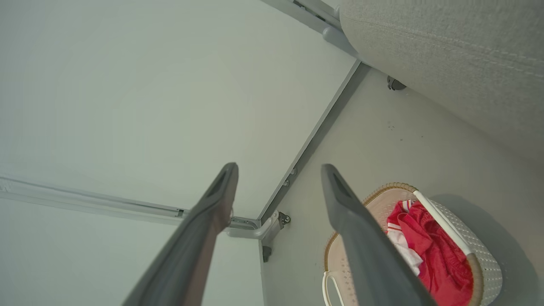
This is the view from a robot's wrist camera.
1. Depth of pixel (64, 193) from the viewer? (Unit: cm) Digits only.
84.9
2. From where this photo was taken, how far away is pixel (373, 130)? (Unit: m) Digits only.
0.669
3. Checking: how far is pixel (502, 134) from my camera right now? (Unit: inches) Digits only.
8.3
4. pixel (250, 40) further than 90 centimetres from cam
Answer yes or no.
No
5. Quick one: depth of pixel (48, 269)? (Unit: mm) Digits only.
635
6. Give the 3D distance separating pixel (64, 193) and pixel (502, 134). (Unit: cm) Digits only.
130.1
